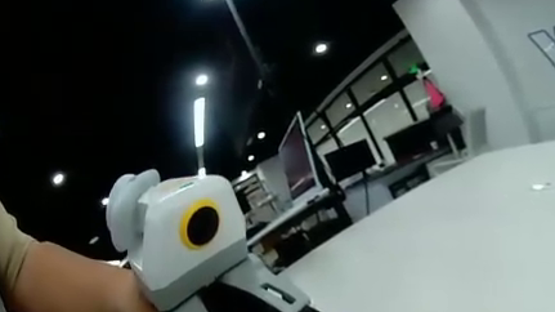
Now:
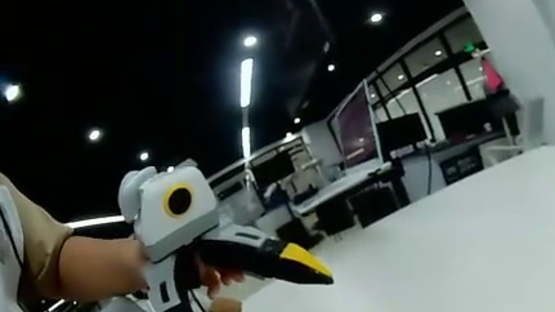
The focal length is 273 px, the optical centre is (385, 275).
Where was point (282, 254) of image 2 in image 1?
moved
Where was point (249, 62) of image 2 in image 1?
[201, 101]
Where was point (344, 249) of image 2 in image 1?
[288, 276]
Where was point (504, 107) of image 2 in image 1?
[448, 123]
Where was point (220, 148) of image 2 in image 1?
hidden
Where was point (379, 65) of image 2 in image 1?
[326, 96]
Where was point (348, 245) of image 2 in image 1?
[291, 271]
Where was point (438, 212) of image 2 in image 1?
[375, 228]
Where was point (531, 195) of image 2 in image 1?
[461, 198]
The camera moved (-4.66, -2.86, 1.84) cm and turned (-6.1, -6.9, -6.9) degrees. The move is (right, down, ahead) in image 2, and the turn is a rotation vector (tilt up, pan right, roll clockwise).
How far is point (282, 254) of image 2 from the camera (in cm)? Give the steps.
Match in image 1: it moved, so can't triangulate
Depth ≈ 21.2 cm
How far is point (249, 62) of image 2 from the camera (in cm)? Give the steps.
Match in image 1: (201, 101)
Lens distortion: too large to triangulate
Depth ≈ 180.9 cm
